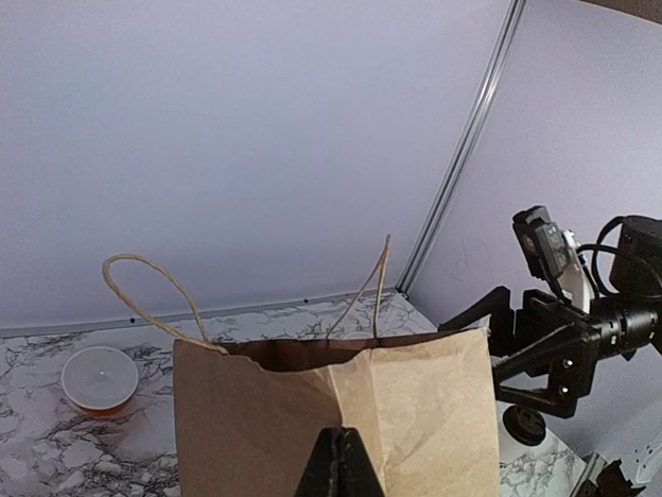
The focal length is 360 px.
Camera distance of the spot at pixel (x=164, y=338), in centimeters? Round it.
~59 cm.

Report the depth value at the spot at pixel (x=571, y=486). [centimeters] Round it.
~49 cm.

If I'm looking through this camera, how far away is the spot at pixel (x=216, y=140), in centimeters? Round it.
~55 cm.

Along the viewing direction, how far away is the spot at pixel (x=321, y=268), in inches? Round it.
~34 in.

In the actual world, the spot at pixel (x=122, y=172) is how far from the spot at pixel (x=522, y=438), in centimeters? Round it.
~76 cm.

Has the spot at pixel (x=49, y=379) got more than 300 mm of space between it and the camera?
Yes.

